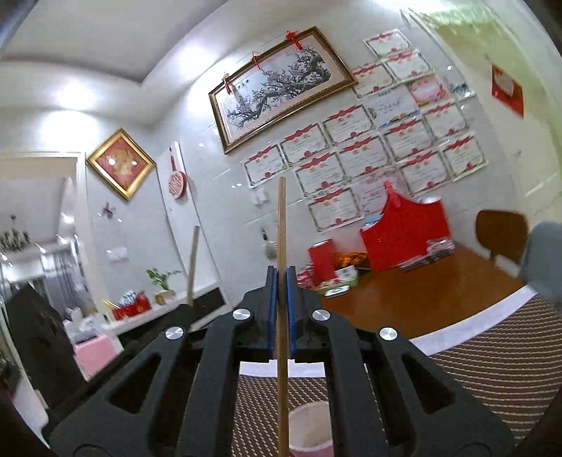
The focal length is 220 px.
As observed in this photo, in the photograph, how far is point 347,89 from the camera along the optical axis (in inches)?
40.92

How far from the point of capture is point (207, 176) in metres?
1.49

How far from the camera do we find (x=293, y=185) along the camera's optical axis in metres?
1.23

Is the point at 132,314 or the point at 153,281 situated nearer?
the point at 132,314

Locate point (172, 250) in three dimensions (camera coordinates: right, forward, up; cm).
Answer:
(-90.1, 160.9, -27.4)

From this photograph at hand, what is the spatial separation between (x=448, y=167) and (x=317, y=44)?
3.527ft

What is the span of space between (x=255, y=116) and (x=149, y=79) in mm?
1021

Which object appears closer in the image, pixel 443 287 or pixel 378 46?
pixel 443 287

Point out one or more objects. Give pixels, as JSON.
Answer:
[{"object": "cup", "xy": [309, 429]}]

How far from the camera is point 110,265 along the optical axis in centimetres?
107.3

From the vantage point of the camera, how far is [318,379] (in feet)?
1.17

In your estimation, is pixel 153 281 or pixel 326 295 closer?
pixel 326 295

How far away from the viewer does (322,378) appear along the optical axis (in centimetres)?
35.7

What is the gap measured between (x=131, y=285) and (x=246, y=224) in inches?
36.41

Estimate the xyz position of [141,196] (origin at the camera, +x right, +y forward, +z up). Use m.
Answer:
(-1.141, 1.487, 0.162)

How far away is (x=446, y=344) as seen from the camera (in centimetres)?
26.8

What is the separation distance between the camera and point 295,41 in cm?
109.6

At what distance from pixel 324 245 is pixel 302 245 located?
0.702 ft
